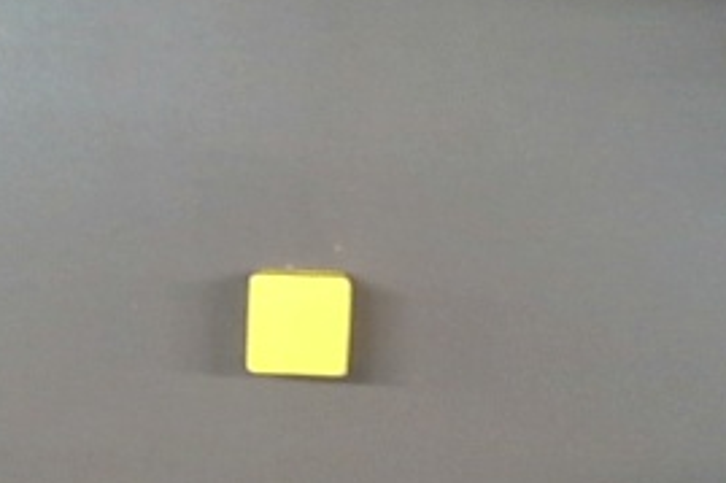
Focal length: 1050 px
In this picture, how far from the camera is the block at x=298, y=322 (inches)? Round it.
21 inches
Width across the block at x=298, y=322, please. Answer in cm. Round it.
5 centimeters
